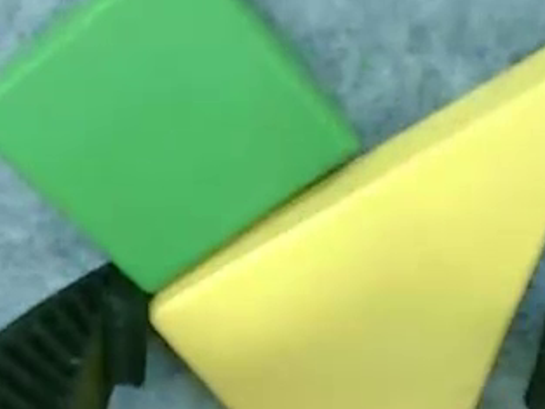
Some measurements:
Question: depth from camera for the yellow triangle at (382, 274)
Answer: 10.3 cm

Question: Looking at this photo, what's the depth of the green square at (155, 107)?
Answer: 9.1 cm

Question: Less than 7 cm from the camera: is that where the spot at pixel (96, 319) is?
Answer: no

